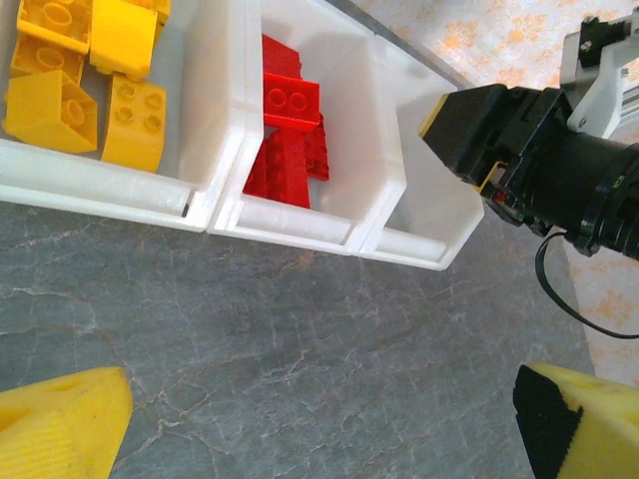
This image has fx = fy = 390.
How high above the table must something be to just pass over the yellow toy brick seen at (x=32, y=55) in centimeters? About 2.4 centimeters.
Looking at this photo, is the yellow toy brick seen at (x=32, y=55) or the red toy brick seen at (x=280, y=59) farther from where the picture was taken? The red toy brick.
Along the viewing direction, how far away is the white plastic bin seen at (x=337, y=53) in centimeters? About 32.5 centimeters.
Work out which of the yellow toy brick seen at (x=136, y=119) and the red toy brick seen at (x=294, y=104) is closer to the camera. The yellow toy brick.
